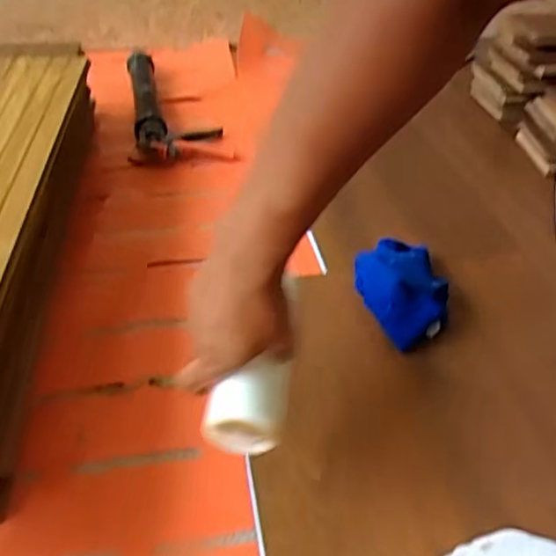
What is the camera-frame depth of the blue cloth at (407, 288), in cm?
77.2
